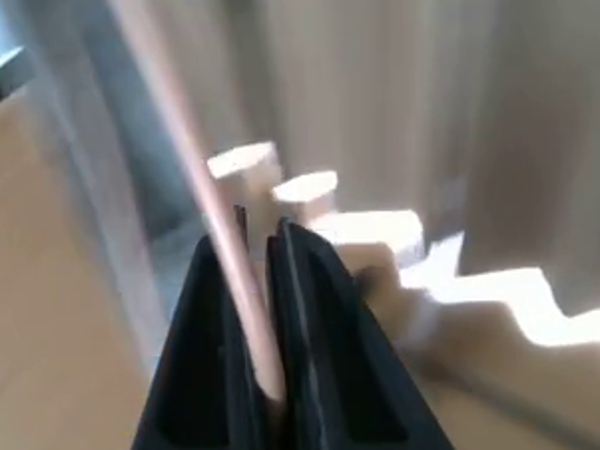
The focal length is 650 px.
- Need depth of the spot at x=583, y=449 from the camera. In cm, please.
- 105.3 centimetres
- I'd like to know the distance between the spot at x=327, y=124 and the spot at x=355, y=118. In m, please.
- 0.072 metres
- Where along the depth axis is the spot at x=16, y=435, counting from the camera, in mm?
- 1173 millimetres
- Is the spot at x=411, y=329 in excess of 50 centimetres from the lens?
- Yes
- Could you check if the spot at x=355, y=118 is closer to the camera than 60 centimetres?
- No
